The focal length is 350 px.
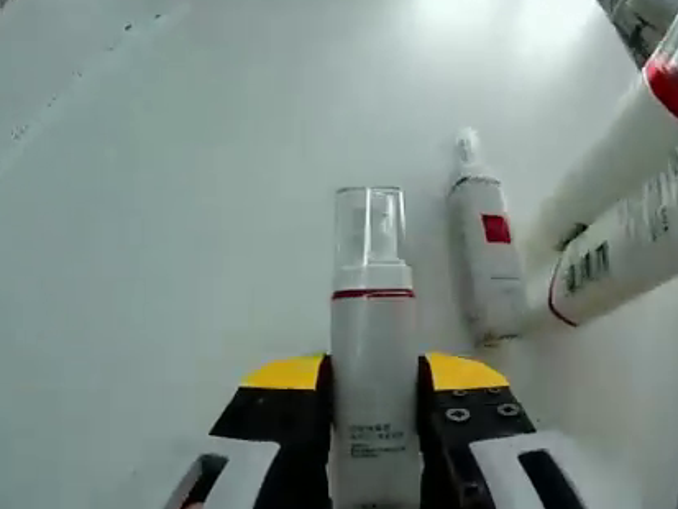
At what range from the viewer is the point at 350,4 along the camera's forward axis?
0.968 feet

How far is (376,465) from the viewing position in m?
0.091

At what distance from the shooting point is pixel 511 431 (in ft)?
0.217

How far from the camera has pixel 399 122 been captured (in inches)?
8.71

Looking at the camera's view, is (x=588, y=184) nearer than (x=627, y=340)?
Yes

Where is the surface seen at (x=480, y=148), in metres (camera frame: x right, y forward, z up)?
(0.098, 0.218, 0.071)

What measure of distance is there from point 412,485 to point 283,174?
0.167 metres

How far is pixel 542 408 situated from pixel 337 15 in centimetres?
36.1

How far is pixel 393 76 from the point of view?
0.799 feet

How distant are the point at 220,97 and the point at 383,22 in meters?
0.186

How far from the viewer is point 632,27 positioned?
1053 mm

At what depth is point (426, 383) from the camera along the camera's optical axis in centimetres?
10.1

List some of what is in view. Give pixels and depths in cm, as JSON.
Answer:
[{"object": "round white table", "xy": [155, 166], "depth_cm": 18.8}, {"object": "red-collared bottle", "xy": [636, 132], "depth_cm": 9.6}, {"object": "white pump bottle", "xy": [373, 312], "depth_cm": 10.3}, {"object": "small white spray bottle", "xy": [486, 243], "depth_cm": 15.4}]

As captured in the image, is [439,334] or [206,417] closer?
[206,417]

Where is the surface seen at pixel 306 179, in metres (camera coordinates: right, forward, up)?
(-0.019, 0.195, 0.042)

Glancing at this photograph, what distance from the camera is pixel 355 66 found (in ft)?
0.804

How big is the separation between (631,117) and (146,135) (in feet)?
0.896

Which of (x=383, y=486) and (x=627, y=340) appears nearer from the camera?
(x=383, y=486)
